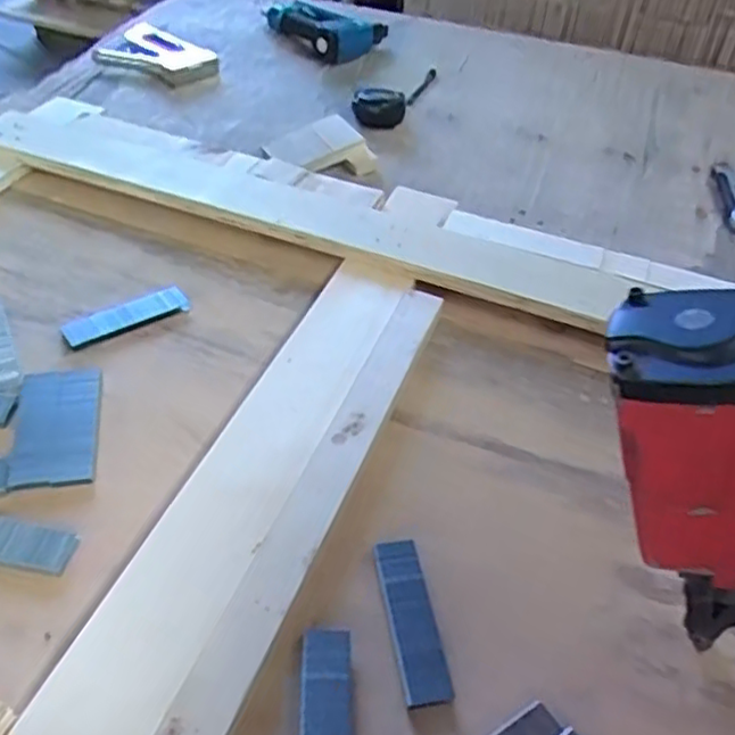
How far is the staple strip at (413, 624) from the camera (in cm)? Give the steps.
Opposite edges: (394, 541), (432, 705)
Real span ≈ 10.7 cm
Apparent span = sqrt((432 - 394)^2 + (705 - 541)^2) = 168 px
Focal length ≈ 730 px
Depth = focal length * real span / apparent span = 730 * 10.7 / 168 = 46.5 cm
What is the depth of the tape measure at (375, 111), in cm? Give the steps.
Opposite edges: (351, 107), (406, 107)
Real span ≈ 7.1 cm
Apparent span = 406 - 351 = 55 px
Depth = focal length * real span / apparent span = 730 * 7.1 / 55 = 94.2 cm
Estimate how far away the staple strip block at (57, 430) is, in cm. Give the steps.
Opposite edges: (50, 371), (50, 486)
Real span ≈ 8.6 cm
Apparent span = 486 - 371 = 115 px
Depth = focal length * real span / apparent span = 730 * 8.6 / 115 = 54.6 cm
